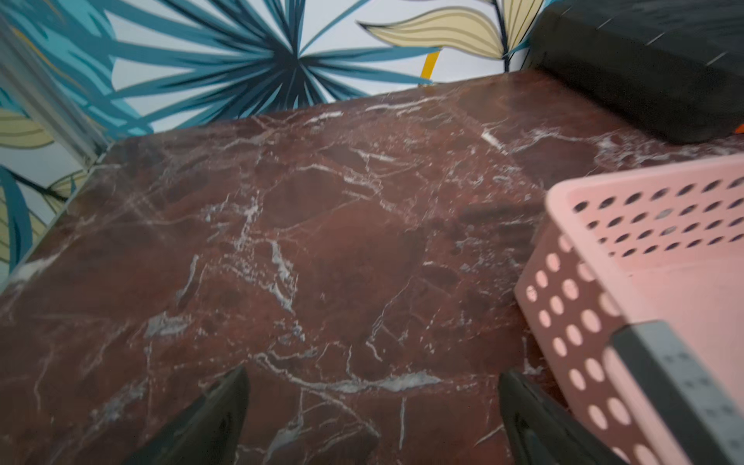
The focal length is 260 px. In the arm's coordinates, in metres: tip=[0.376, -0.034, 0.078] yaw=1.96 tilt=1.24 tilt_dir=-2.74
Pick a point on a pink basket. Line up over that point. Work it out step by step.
Pink basket: pixel (639, 252)
Going straight down, the gripper lands at: (376, 419)
Error right in the image ≈ 0.174 m
Error up in the image ≈ 0.080 m
Image right, in the arm's axes = (cos(yaw), sin(yaw)) = (cos(1.96), sin(1.96)) = (-0.379, 0.925)
Image up, in the arm's axes = (-sin(yaw), cos(yaw)) = (-0.925, -0.379)
Move = error right × image right + error up × image up = 0.174 × (-0.379, 0.925) + 0.080 × (-0.925, -0.379) = (-0.140, 0.131) m
Goal = tip + move = (0.376, -0.034) + (-0.140, 0.131) = (0.236, 0.097) m
Length of the move = √((-0.140)² + 0.131²) = 0.192 m
Lined up already (within 0.02 m)? 0.192 ≥ 0.02, so no
